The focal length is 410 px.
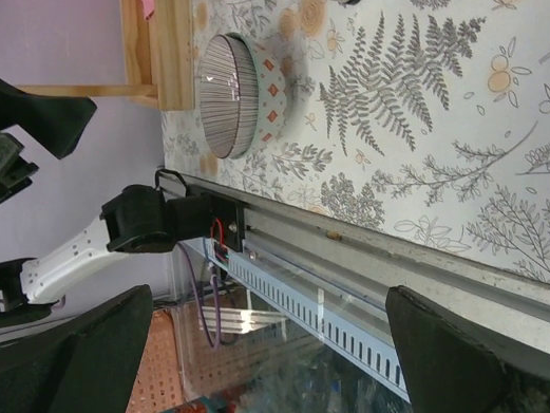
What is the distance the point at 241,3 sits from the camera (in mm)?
476

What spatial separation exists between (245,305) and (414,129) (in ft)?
1.246

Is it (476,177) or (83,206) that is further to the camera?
(83,206)

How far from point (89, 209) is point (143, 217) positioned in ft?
1.170

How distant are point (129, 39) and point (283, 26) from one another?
475mm

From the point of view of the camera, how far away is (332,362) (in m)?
0.413

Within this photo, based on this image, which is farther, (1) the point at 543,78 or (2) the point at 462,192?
(2) the point at 462,192

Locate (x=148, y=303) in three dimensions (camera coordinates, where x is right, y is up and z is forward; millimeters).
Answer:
(-43, -33, 140)

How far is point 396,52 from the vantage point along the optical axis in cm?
29.4

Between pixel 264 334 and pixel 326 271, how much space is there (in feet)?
0.604

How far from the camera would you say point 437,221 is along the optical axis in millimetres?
283

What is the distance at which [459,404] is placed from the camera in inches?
3.60

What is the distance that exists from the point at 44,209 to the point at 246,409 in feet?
1.716

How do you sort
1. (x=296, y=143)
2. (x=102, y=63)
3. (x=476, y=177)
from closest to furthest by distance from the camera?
(x=476, y=177) → (x=296, y=143) → (x=102, y=63)

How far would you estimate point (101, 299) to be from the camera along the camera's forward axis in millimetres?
104

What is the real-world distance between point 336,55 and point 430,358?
29.3 cm

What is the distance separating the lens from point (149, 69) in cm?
79.4

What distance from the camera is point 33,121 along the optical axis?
1.217 ft

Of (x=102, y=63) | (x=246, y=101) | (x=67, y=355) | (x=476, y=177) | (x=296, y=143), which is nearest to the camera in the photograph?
(x=67, y=355)

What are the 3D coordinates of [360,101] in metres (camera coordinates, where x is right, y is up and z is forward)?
(0.068, 0.083, 0.331)

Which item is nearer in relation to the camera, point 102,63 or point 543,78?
point 543,78

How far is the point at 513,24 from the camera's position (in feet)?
0.731

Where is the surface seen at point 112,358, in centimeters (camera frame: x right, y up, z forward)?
(-4.4, -4.1, 11.0)
